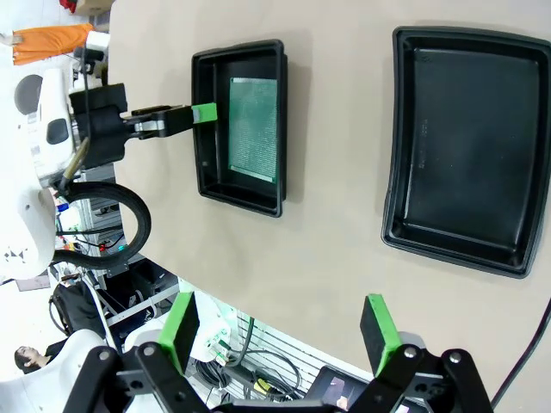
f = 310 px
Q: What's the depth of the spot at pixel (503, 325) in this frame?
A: The depth of the spot at pixel (503, 325) is 231 mm.
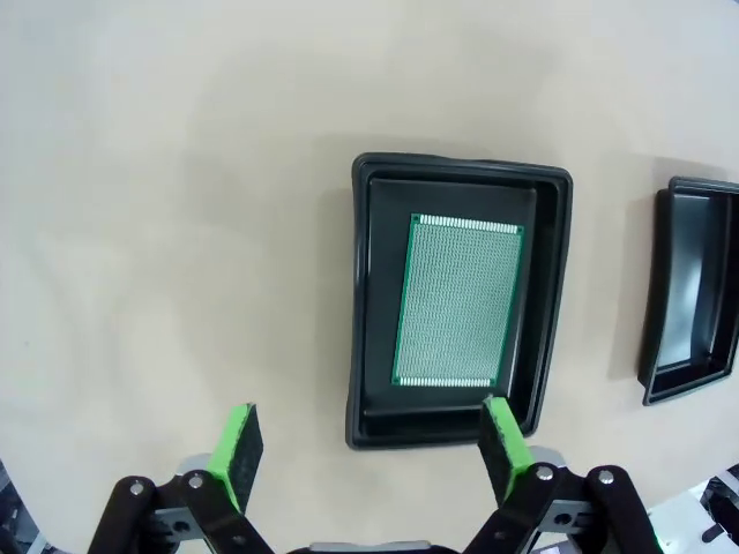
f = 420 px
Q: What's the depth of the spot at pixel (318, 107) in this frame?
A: The depth of the spot at pixel (318, 107) is 242 mm.
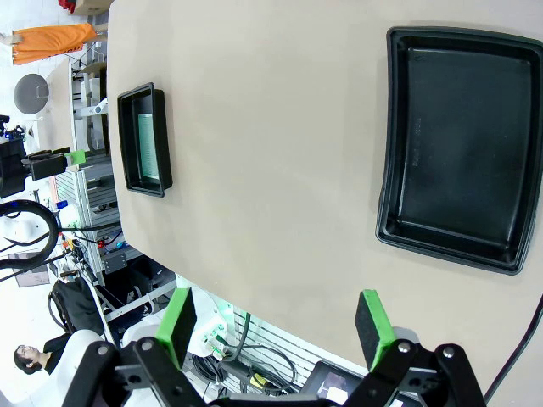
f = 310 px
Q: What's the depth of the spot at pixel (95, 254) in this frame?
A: The depth of the spot at pixel (95, 254) is 1525 mm.
